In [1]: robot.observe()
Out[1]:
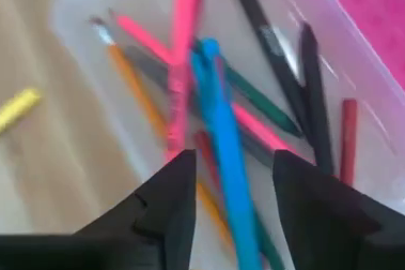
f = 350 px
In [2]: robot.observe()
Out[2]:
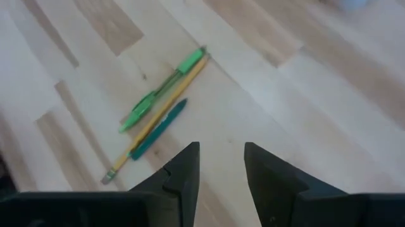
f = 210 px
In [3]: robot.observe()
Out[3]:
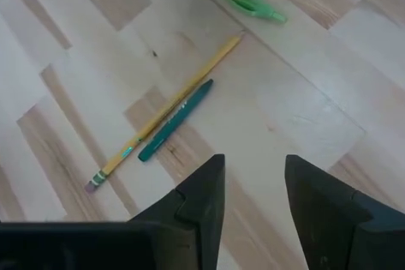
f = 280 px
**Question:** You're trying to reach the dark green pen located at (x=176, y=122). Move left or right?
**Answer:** Left.

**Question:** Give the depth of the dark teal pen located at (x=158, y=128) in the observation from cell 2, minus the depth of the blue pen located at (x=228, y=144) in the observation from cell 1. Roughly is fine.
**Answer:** 44 millimeters.

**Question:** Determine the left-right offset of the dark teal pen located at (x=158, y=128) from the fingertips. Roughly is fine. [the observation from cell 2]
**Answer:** Left by 60 millimeters.

